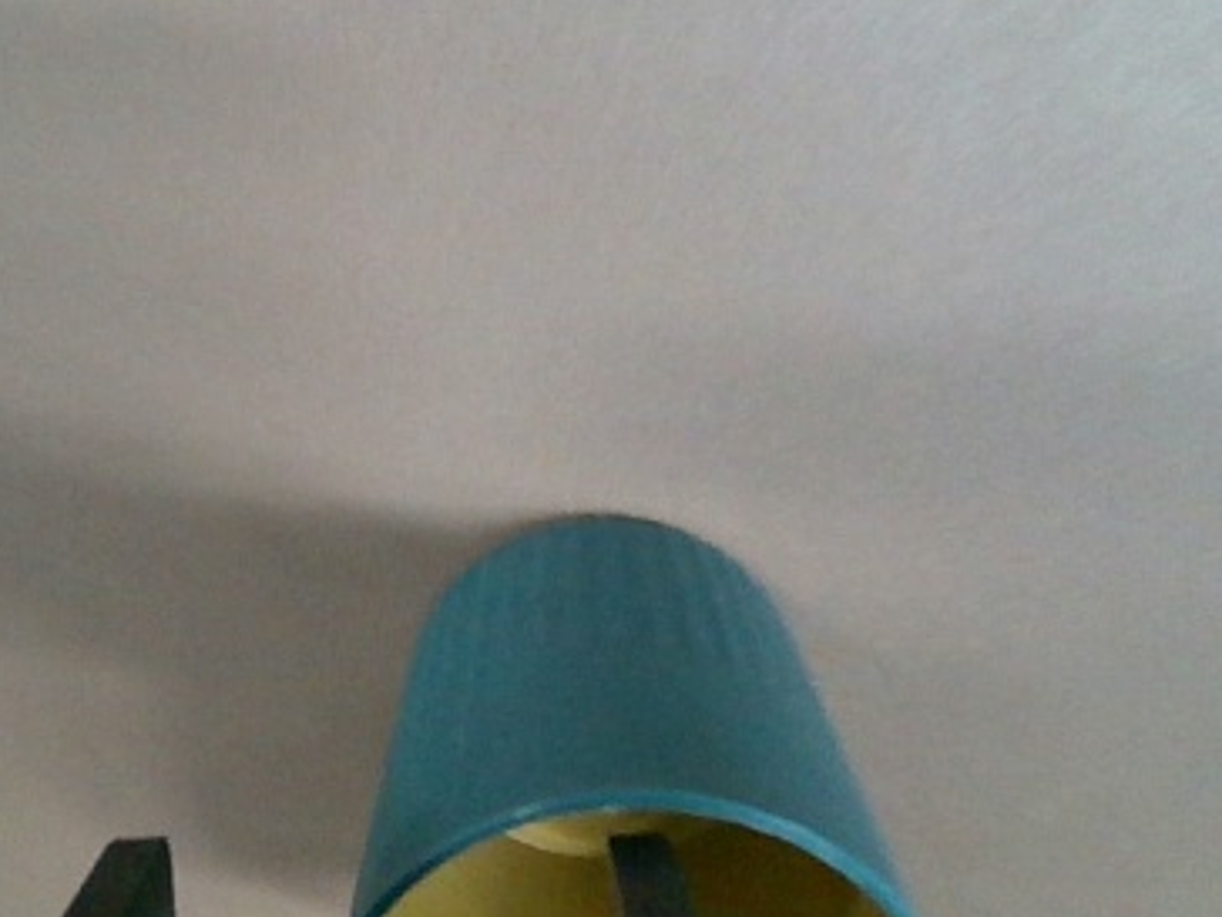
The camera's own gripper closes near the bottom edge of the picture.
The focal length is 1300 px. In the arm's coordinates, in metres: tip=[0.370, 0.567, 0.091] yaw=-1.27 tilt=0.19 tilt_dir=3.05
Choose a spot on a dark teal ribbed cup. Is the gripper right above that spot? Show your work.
Dark teal ribbed cup: at (609, 680)
Going straight down, the gripper lands at: (392, 891)
Error right in the picture: about 0.028 m
Error up in the picture: about 0.015 m
Picture right, in the arm's axes = (cos(yaw), sin(yaw)) = (cos(-1.27), sin(-1.27)) = (0.296, -0.955)
Picture up, in the arm's axes = (-sin(yaw), cos(yaw)) = (0.955, 0.296)
Move = error right * picture right + error up * picture up = 0.028 * (0.296, -0.955) + 0.015 * (0.955, 0.296) = (0.023, -0.022) m
Target = tip + move = (0.370, 0.567) + (0.023, -0.022) = (0.393, 0.545) m
Length of the move = sqrt(0.023^2 + (-0.022)^2) = 0.032 m
Lined up (within 0.02 m)? 0.032 >= 0.02, so no
